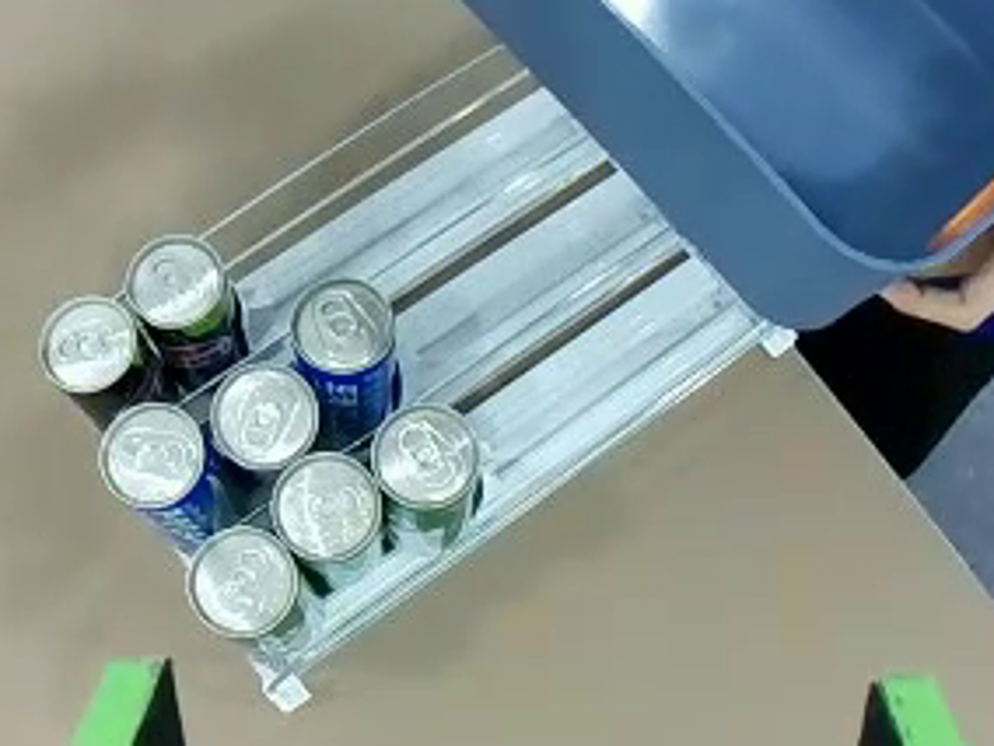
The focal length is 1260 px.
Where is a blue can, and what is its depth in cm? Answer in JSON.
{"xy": [341, 327], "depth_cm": 61.4}
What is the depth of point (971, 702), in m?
0.705
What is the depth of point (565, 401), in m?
0.747
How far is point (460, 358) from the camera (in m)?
0.752
